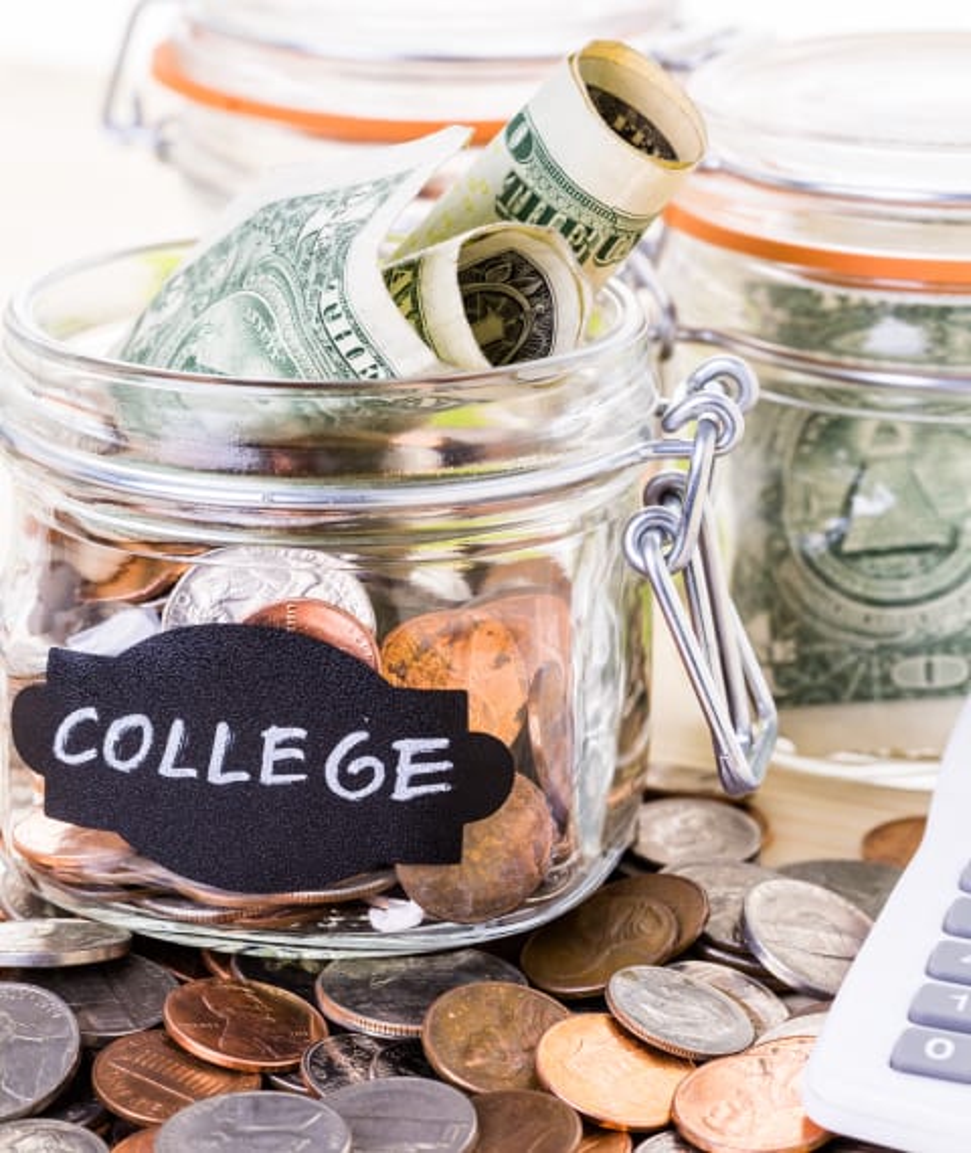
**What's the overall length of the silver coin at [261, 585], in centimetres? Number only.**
2.3

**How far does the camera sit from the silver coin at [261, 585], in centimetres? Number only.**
36.6

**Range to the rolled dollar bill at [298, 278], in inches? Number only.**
14.7

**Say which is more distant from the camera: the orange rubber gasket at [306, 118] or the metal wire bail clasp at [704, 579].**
orange rubber gasket

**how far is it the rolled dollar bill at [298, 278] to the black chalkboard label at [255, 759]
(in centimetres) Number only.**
5.9

